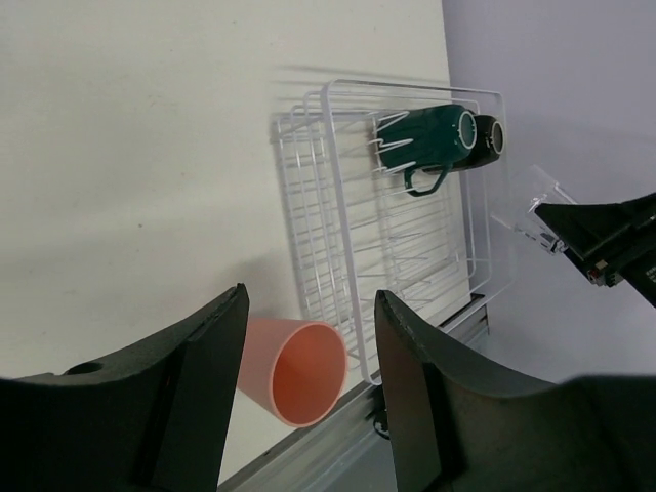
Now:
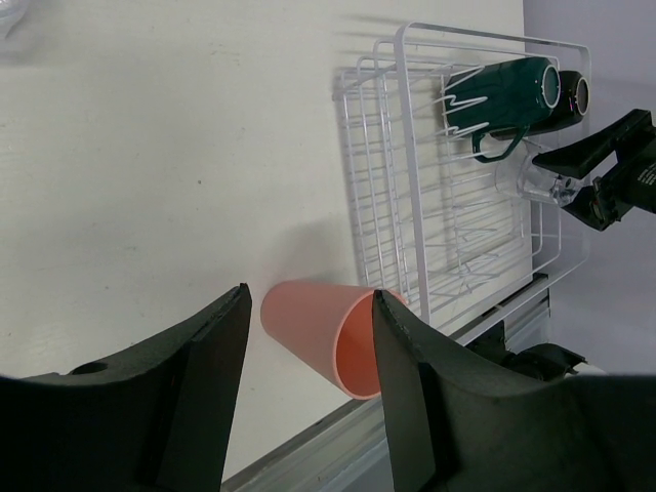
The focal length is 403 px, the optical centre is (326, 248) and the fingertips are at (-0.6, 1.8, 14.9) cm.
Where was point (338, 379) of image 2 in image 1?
[276, 411]
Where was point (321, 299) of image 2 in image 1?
[259, 334]
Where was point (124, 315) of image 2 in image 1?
[63, 358]
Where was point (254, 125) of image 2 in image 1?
[194, 169]
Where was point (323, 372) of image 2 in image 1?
[262, 403]
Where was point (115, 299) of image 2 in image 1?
[53, 343]
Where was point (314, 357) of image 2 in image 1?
[253, 389]
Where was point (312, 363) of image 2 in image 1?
[251, 395]
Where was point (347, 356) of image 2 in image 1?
[287, 386]
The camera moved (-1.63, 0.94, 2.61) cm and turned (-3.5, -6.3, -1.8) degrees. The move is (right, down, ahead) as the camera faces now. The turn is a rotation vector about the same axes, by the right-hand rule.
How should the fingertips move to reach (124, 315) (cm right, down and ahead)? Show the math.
Same point in image 1: (63, 358)
Lens distortion: small
Without the rotation = (63, 358) rotated by (3.5, 6.3, 1.8) degrees = (123, 319)
Parallax in y = 319 - 315 = 4 px, too small to triangulate
Estimated depth ≈ 31.4 cm
Right of the camera ≈ -15.9 cm
Down from the camera ≈ 5.2 cm
Offset = (right, down, depth) - fingertips = (-15.9, 5.2, 31.4) - (-0.6, 1.8, 14.9) = (-15.3, 3.4, 16.5) cm
Would closing now pinch that exact spot? no
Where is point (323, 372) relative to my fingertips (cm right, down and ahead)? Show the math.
Same point in image 1: (262, 403)
Lens distortion: small
Without the rotation = (262, 403) rotated by (3.5, 6.3, 1.8) degrees = (303, 372)
Parallax in x = 303 - 323 = -20 px
Pixels from centre = 303 - 326 = -23 px
Depth = (focal length · move right - pixels from centre · move ahead) / parallax = (403 · (-1.63) - (-23) · 2.61) / (-20) = (-656.89 - (-60.03)) / (-20) = -596.86 / (-20) = 29.8 cm
Right of the camera = (x - centre x) · depth / focal length = (323 - 326) · 29.8 / 403 = -0.2 cm
Down from the camera = (y - centre y) · depth / focal length = (372 - 248) · 29.8 / 403 = 9.2 cm
Offset = (right, down, depth) - fingertips = (-0.2, 9.2, 29.8) - (-0.6, 1.8, 14.9) = (0.4, 7.4, 14.9) cm
Would closing now pinch that exact spot? no
